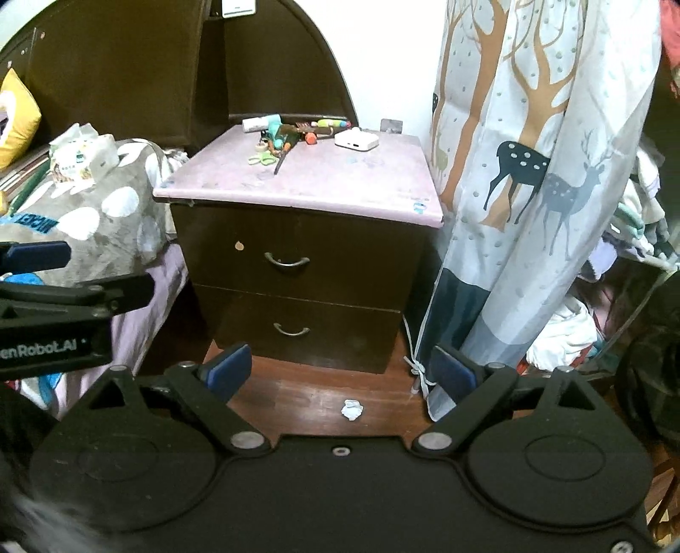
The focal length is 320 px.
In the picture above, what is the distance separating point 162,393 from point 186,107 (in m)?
0.675

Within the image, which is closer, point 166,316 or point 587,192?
point 587,192

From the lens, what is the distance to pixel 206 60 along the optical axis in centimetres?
52.3

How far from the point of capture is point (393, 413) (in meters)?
0.716

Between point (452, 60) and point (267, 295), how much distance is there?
53.8 centimetres

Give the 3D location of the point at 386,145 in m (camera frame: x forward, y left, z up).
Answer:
(0.650, -0.097, 0.296)

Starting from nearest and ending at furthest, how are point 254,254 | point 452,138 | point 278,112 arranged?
point 452,138 → point 254,254 → point 278,112

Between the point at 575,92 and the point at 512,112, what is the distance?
93mm

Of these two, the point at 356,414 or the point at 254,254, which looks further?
the point at 356,414

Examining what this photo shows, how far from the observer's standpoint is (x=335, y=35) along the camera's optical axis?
574 millimetres

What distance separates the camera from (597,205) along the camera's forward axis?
25.9cm

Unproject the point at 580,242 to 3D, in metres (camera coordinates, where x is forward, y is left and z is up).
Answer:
(0.292, -0.276, 0.044)

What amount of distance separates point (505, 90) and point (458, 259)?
269 mm

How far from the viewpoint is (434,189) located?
0.505m

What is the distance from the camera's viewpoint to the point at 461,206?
42.8 centimetres

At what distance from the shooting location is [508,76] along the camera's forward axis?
0.290 metres

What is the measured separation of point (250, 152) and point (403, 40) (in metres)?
0.441

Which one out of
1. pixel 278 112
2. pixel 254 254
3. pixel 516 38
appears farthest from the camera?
pixel 278 112

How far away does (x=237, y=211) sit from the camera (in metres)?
0.479

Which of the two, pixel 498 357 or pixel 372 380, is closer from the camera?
pixel 498 357

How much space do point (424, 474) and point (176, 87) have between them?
0.749 m

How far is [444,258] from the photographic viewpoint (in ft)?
1.644

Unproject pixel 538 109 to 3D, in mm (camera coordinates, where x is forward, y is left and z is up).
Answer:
(287, -236, 206)
